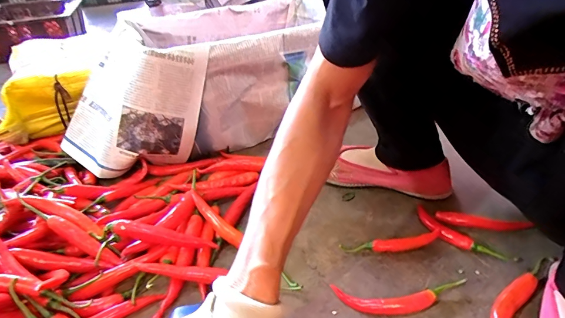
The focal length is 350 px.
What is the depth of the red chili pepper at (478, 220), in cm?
48.4
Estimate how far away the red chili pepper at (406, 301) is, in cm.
40.0
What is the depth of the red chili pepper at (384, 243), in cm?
46.6
